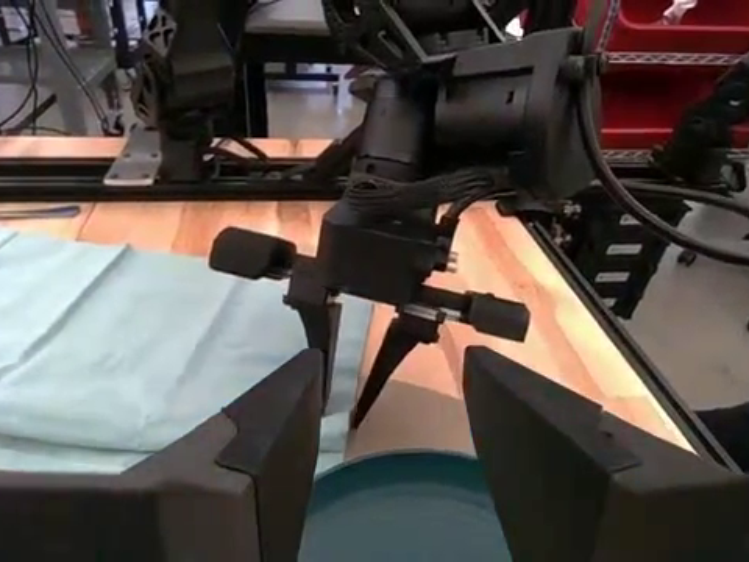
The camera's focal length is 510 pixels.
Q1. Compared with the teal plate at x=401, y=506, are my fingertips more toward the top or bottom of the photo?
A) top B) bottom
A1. A) top

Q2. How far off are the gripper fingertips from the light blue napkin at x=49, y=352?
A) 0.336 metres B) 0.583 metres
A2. A) 0.336 metres

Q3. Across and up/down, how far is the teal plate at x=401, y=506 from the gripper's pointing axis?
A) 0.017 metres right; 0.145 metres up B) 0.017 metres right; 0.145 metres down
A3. B) 0.017 metres right; 0.145 metres down

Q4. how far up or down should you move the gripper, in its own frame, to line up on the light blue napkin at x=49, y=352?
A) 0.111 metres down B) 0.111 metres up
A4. A) 0.111 metres down

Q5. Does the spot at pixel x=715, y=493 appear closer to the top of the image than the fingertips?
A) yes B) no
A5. B) no

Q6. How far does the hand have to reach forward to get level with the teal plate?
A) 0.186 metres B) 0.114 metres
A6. B) 0.114 metres

